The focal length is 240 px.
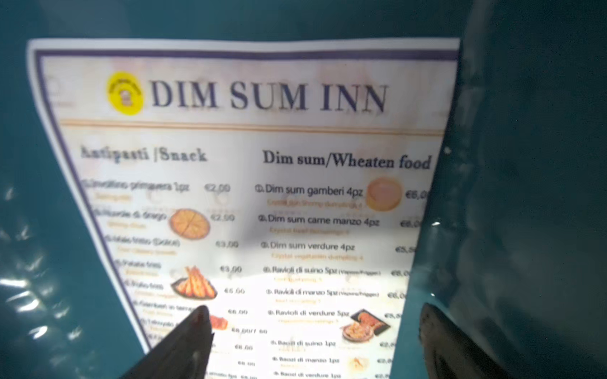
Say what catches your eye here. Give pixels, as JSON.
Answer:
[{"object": "dark teal tray", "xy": [546, 162]}]

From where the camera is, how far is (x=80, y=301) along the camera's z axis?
0.453ft

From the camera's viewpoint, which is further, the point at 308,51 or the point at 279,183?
the point at 279,183

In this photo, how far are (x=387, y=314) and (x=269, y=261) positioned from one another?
0.06 meters

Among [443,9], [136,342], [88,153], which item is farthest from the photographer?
[136,342]

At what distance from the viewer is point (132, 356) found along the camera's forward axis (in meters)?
0.15

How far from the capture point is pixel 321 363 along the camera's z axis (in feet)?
0.45

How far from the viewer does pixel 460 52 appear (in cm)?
7.5

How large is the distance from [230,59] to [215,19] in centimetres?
1.1

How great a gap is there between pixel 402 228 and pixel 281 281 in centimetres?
6.1

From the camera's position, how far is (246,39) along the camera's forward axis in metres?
0.08

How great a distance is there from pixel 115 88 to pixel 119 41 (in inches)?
0.57

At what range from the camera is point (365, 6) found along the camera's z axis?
0.232 feet

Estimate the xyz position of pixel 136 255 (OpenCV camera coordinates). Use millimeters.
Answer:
(-79, 29, 119)

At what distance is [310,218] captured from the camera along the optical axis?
4.05 inches

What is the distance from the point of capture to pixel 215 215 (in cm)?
10.5

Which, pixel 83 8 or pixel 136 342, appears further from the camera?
pixel 136 342

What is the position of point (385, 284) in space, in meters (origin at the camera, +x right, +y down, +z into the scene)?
(0.039, 0.042, 0.113)
